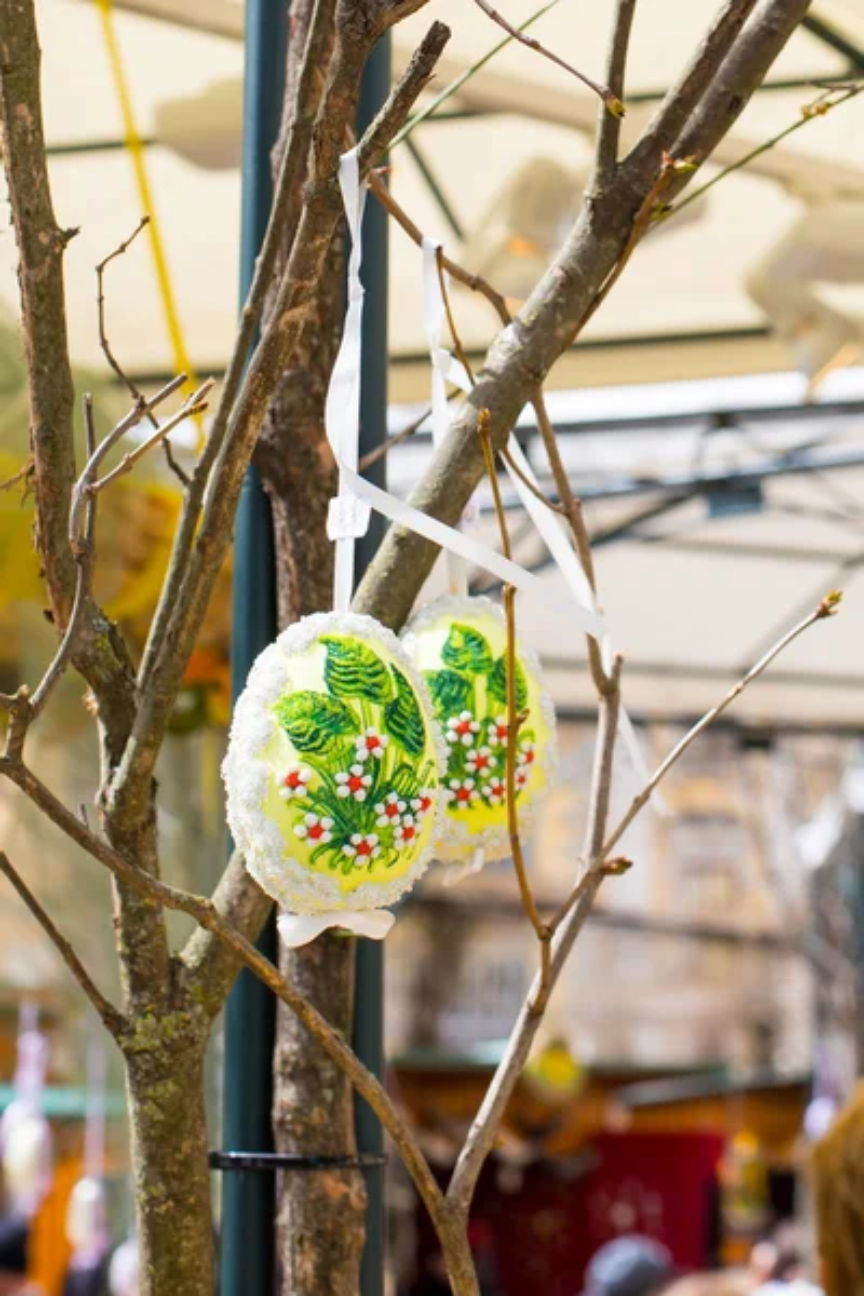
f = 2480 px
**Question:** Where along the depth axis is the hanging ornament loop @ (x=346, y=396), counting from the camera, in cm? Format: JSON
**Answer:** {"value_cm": 68}

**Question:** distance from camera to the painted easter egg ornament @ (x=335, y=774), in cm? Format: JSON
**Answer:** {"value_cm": 65}

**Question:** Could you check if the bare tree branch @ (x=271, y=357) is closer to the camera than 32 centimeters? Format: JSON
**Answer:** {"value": false}

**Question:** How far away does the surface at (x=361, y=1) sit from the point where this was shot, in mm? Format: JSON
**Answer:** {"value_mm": 612}

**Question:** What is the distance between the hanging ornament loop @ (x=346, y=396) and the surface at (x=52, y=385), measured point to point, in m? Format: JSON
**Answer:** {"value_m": 0.08}

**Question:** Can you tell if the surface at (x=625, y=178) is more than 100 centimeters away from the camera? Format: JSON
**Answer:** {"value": false}

